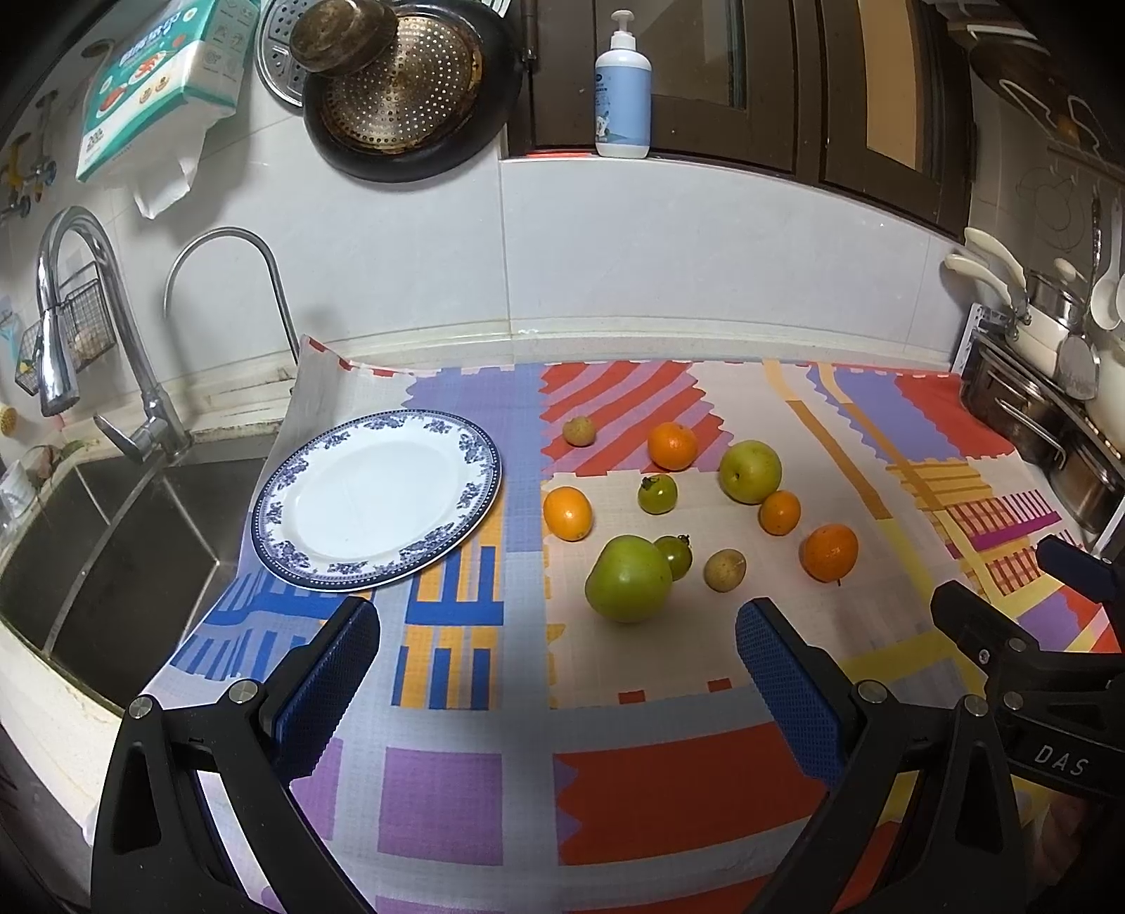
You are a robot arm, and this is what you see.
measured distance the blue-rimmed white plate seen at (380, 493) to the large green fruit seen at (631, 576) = 22.4 cm
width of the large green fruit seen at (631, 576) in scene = 4.5 cm
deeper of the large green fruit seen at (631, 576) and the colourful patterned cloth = the large green fruit
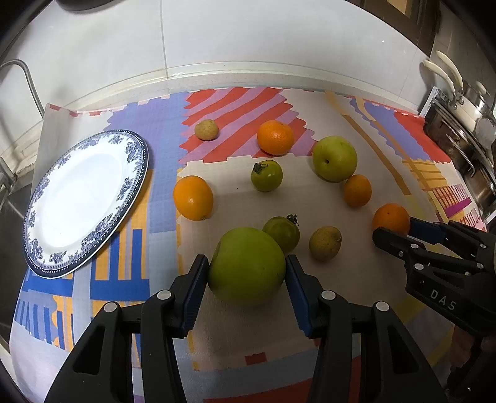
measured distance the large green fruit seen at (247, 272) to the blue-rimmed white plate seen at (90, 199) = 19.5 cm
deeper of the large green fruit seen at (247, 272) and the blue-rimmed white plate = the blue-rimmed white plate
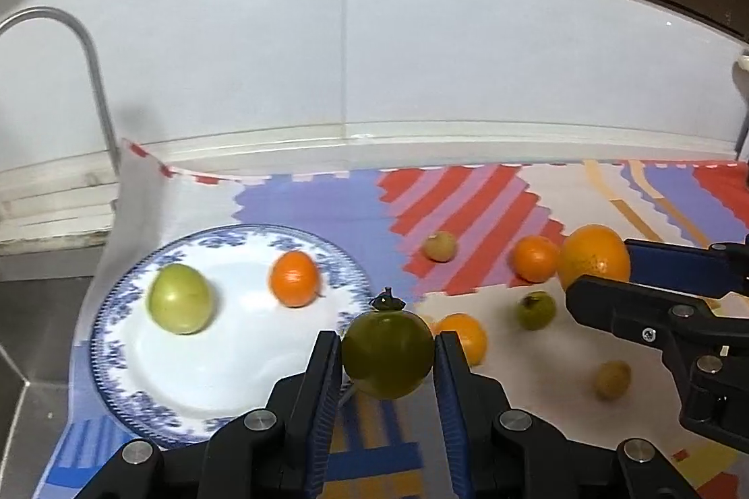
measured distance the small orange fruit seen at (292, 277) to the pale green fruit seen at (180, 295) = 8.1 cm
